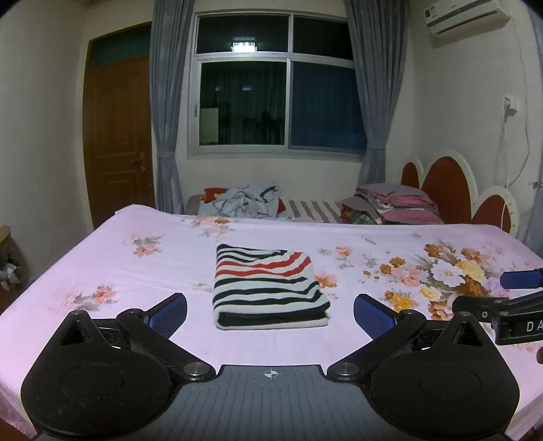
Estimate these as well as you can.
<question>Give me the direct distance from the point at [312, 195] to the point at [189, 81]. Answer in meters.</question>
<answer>1.58 m.</answer>
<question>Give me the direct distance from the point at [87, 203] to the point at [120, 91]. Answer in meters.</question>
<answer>1.25 m.</answer>
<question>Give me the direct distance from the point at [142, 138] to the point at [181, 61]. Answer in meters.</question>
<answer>0.81 m.</answer>
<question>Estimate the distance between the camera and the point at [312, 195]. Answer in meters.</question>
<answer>2.32 m.</answer>
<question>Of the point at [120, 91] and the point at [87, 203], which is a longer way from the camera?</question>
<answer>The point at [87, 203].</answer>
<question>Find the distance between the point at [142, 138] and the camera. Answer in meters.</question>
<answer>2.04 m.</answer>
